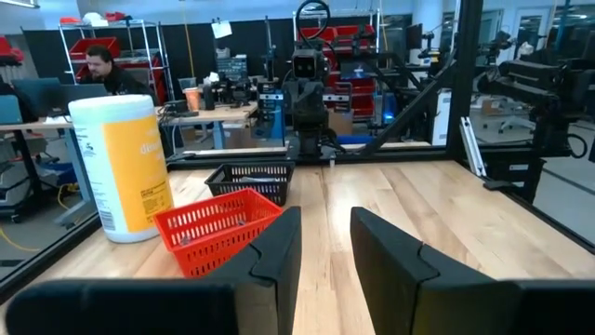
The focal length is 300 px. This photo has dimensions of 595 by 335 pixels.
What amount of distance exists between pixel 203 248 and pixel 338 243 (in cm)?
18.8

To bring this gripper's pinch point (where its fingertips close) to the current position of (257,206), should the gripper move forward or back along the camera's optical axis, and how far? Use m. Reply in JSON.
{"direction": "forward", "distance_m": 0.368}

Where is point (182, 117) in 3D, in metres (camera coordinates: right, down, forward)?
(-0.840, -0.377, 2.149)

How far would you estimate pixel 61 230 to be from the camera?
237.8cm

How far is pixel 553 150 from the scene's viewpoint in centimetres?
73.8

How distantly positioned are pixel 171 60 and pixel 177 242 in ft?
13.29

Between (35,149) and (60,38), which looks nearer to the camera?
(35,149)

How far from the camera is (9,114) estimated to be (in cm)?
217.2

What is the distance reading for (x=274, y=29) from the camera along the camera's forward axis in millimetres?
3761

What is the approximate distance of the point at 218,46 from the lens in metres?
3.83

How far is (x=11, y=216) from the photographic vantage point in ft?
8.37

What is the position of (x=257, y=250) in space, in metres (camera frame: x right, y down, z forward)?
(-0.010, 0.019, 0.072)

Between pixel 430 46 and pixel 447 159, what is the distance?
341.7cm

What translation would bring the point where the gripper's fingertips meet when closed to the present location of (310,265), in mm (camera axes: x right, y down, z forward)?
(4, 103, 278)

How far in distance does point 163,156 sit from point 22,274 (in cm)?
22.6

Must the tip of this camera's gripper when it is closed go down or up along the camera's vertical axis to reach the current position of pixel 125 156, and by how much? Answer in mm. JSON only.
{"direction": "up", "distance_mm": 38}

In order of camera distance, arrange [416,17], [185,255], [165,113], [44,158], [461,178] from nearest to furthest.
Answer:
[185,255] < [461,178] < [165,113] < [44,158] < [416,17]

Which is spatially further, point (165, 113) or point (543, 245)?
point (165, 113)

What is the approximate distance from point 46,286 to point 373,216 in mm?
80

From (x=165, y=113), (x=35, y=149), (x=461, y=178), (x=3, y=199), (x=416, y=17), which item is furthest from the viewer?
(x=416, y=17)

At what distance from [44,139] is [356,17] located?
12.030 ft

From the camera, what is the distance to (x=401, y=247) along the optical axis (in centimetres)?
7.2

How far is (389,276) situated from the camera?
71 mm

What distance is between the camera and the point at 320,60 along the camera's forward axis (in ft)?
1.89

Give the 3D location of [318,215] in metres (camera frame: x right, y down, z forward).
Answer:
(0.032, 0.077, 0.517)

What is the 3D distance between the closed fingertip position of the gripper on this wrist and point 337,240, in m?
0.34
